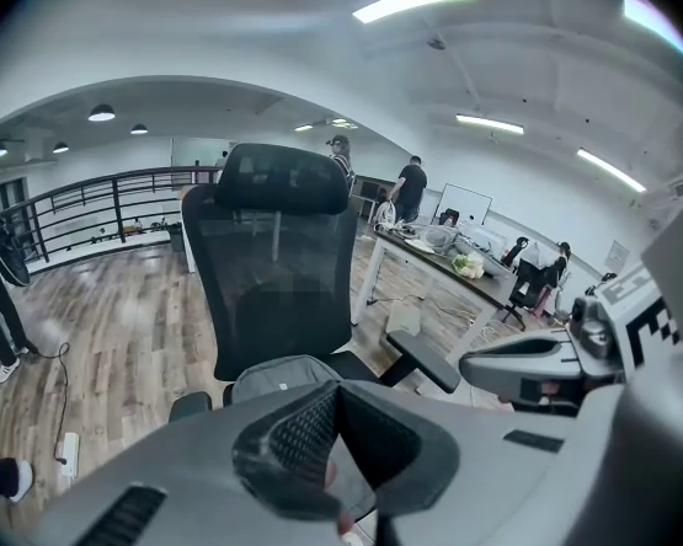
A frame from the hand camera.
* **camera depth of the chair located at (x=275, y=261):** 51 cm
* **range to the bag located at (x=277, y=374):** 49 cm
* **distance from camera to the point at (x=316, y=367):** 54 cm
